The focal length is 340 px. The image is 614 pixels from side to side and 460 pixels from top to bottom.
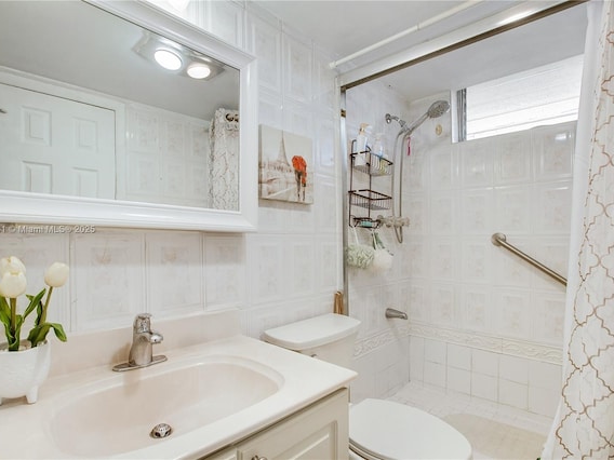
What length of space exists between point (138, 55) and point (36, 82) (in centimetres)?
29

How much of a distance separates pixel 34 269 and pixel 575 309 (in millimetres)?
1489

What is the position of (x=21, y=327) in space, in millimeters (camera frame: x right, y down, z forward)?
(-639, 219, 744)

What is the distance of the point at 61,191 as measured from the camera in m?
0.82

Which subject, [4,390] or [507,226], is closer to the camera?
[4,390]

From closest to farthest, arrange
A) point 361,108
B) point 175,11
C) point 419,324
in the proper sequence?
1. point 175,11
2. point 361,108
3. point 419,324

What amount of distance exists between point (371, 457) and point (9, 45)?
5.11 feet

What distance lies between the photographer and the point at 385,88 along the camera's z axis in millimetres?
2128

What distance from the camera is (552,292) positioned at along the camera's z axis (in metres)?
1.83

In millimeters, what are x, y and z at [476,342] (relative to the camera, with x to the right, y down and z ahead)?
(1036, 692, 2076)

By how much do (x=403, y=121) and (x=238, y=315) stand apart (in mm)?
1701

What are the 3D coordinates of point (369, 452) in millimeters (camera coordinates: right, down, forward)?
(213, 766, 1159)

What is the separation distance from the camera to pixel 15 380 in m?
0.67

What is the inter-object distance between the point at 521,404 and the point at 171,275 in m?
2.04

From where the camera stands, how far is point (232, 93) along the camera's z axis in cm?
120

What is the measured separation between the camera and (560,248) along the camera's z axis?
1817mm

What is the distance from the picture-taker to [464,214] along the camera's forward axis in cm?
214

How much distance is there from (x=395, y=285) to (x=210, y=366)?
1.47 meters

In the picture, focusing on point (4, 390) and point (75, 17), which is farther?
point (75, 17)

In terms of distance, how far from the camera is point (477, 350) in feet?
6.79

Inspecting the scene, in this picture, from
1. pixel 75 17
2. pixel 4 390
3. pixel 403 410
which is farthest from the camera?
pixel 403 410

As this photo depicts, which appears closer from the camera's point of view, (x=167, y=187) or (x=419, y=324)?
(x=167, y=187)

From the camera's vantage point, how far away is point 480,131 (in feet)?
7.10
